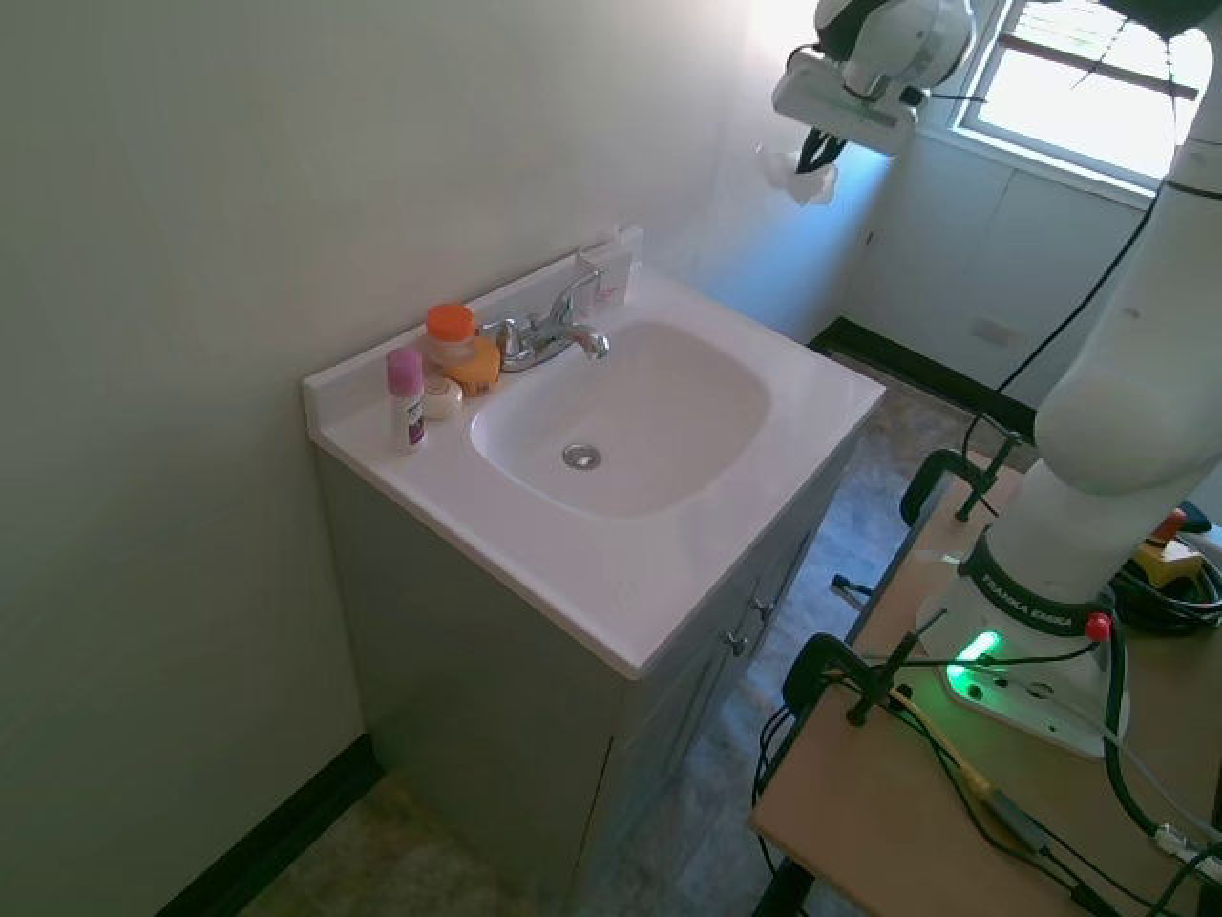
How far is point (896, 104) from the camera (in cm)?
99.8
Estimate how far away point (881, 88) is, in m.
0.976
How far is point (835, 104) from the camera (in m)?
1.023
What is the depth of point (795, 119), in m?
1.042
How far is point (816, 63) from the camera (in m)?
0.995
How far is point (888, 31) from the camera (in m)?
0.833
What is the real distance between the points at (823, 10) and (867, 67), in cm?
8.3
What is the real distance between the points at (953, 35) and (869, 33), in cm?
9.9
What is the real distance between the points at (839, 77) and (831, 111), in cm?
5.0
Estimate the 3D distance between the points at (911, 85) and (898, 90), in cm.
9.6
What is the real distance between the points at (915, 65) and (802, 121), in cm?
20.1
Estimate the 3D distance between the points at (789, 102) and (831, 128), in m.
0.074
